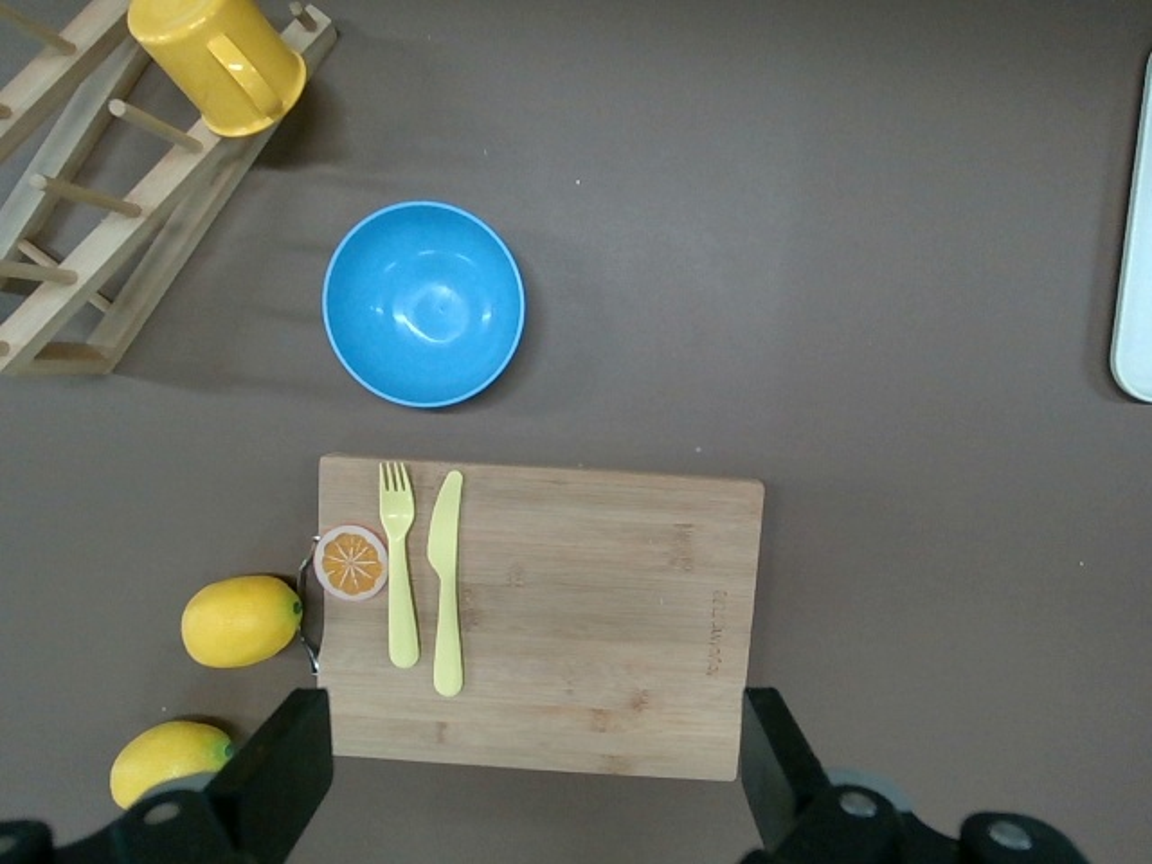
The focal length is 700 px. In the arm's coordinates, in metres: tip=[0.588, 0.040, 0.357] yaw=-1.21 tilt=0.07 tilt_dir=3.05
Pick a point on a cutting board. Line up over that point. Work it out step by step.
Cutting board: at (609, 584)
Where the gripper would land: (583, 448)
Offset right in the image ≈ 0.018 m
Offset up in the image ≈ -0.101 m
Image right, in the arm's axes = (cos(yaw), sin(yaw)) = (cos(-1.21), sin(-1.21)) = (0.353, -0.936)
Image up, in the arm's axes = (-sin(yaw), cos(yaw)) = (0.936, 0.353)
Move = offset right × image right + offset up × image up = 0.018 × (0.353, -0.936) + (-0.101) × (0.936, 0.353) = (-0.088, -0.053) m
Goal = tip + move = (0.588, 0.040) + (-0.088, -0.053) = (0.500, -0.013) m
Distance to move = √((-0.088)² + (-0.053)²) = 0.103 m
Lined up before the move (within 0.02 m)? 0.103 ≥ 0.02, so no
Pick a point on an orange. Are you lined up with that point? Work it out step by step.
Orange: at (350, 558)
Where the gripper would land: (583, 448)
Offset right in the image ≈ -0.177 m
Offset up in the image ≈ -0.078 m
Image right, in the arm's axes = (cos(yaw), sin(yaw)) = (cos(-1.21), sin(-1.21)) = (0.353, -0.936)
Image up, in the arm's axes = (-sin(yaw), cos(yaw)) = (0.936, 0.353)
Move = offset right × image right + offset up × image up = -0.177 × (0.353, -0.936) + (-0.078) × (0.936, 0.353) = (-0.135, 0.138) m
Goal = tip + move = (0.588, 0.040) + (-0.135, 0.138) = (0.453, 0.178) m
Distance to move = √((-0.135)² + 0.138²) = 0.193 m
Lined up (within 0.02 m)? 0.193 ≥ 0.02, so no
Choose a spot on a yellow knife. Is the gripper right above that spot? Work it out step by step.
Yellow knife: at (445, 513)
Where the gripper would land: (583, 448)
Offset right in the image ≈ -0.103 m
Offset up in the image ≈ -0.044 m
Image right, in the arm's axes = (cos(yaw), sin(yaw)) = (cos(-1.21), sin(-1.21)) = (0.353, -0.936)
Image up, in the arm's axes = (-sin(yaw), cos(yaw)) = (0.936, 0.353)
Move = offset right × image right + offset up × image up = -0.103 × (0.353, -0.936) + (-0.044) × (0.936, 0.353) = (-0.078, 0.081) m
Goal = tip + move = (0.588, 0.040) + (-0.078, 0.081) = (0.510, 0.121) m
Distance to move = √((-0.078)² + 0.081²) = 0.112 m
Lined up (within 0.02 m)? 0.112 ≥ 0.02, so no
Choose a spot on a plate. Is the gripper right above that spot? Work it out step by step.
Plate: at (422, 283)
Where the gripper would land: (583, 448)
Offset right in the image ≈ -0.114 m
Offset up in the image ≈ 0.124 m
Image right, in the arm's axes = (cos(yaw), sin(yaw)) = (cos(-1.21), sin(-1.21)) = (0.353, -0.936)
Image up, in the arm's axes = (-sin(yaw), cos(yaw)) = (0.936, 0.353)
Move = offset right × image right + offset up × image up = -0.114 × (0.353, -0.936) + 0.124 × (0.936, 0.353) = (0.076, 0.150) m
Goal = tip + move = (0.588, 0.040) + (0.076, 0.150) = (0.664, 0.190) m
Distance to move = √(0.076² + 0.150²) = 0.168 m
Lined up (within 0.02 m)? 0.168 ≥ 0.02, so no
